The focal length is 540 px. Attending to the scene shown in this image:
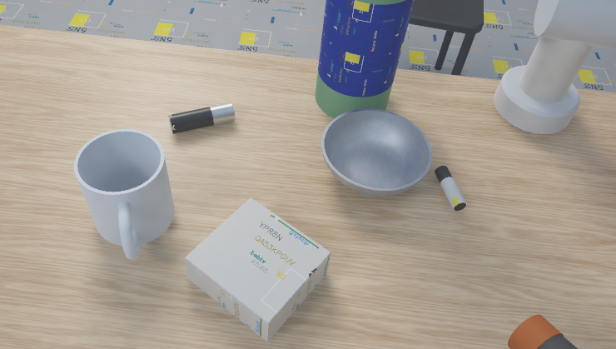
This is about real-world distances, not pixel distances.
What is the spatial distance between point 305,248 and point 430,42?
78.32 inches

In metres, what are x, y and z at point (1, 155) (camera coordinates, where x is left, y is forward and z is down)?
(0.317, 0.550, -0.020)

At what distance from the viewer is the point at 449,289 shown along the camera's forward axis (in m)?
0.492

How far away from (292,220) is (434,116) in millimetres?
230

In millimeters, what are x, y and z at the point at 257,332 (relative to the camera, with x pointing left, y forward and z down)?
(42, 446, 132)

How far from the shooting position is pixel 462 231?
21.03 inches

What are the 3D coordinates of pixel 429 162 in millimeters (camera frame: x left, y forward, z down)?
(-123, 543, -13)

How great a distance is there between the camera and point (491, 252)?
521 mm

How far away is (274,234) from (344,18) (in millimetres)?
221

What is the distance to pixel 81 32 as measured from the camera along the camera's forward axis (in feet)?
7.029

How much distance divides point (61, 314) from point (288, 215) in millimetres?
219

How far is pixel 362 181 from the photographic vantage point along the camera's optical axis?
560 millimetres

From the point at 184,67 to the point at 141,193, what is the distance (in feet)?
0.855

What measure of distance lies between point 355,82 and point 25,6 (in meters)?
2.143

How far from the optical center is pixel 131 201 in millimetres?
445

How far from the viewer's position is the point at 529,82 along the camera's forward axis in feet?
2.010

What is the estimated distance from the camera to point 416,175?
552mm

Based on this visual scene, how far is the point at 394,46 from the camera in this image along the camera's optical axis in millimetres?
550
